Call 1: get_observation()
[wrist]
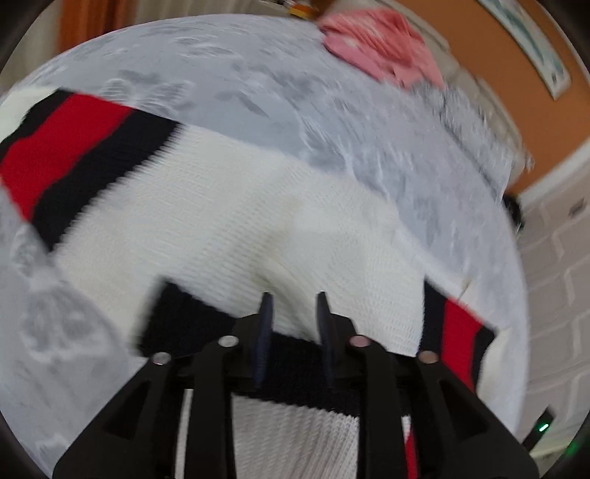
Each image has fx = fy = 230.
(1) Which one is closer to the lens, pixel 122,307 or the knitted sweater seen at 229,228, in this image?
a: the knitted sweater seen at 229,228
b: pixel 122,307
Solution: b
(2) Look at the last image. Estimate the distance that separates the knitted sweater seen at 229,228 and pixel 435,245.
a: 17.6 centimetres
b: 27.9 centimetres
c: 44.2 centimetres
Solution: b
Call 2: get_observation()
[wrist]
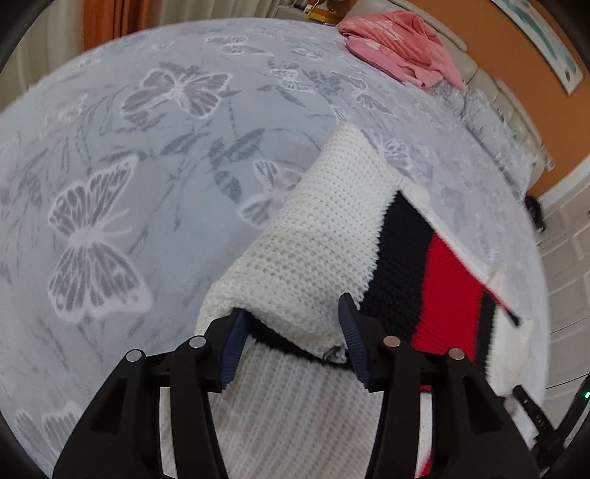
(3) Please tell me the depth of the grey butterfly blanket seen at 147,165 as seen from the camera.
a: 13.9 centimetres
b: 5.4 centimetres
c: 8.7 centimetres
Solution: a
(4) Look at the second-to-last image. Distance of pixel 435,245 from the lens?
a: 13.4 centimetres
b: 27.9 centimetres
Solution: b
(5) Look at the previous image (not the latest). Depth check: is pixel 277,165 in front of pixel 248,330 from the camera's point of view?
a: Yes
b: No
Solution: b
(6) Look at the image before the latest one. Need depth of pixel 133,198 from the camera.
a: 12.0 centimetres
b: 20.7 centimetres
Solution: a
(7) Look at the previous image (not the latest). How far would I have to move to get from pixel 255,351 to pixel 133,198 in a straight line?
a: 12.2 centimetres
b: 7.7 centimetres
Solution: a
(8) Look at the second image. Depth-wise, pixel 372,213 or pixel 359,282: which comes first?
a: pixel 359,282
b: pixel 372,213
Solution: a
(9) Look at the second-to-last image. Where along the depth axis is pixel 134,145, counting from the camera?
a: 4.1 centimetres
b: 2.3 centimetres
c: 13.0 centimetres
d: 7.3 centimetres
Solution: c
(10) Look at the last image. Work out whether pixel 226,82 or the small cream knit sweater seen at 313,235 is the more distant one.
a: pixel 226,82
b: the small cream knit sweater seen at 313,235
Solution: a
